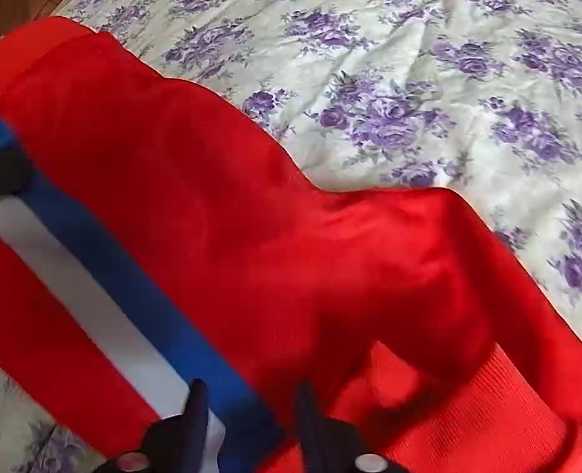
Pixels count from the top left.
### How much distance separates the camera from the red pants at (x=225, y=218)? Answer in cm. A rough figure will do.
Around 17 centimeters.

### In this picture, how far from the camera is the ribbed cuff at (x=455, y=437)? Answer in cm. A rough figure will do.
Somewhere near 11 centimeters.

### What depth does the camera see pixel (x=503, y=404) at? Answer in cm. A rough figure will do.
11 centimeters, roughly.

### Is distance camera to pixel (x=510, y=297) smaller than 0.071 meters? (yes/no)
No.

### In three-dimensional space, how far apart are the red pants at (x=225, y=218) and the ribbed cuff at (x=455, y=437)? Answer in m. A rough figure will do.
It's about 0.13 meters.

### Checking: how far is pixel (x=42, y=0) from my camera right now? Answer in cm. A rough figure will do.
About 42 centimeters.

